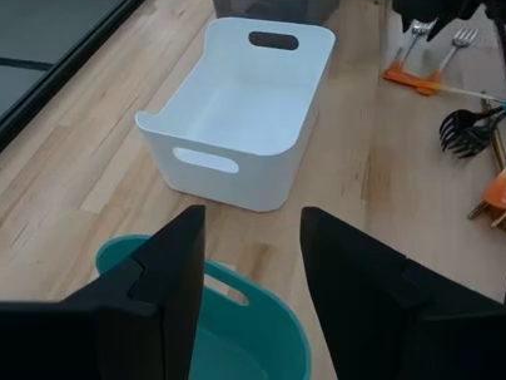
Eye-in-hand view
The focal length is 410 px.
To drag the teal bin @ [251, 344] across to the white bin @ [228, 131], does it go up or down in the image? up
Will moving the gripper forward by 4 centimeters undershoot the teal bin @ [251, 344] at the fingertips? yep
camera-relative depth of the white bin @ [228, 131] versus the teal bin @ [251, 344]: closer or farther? farther
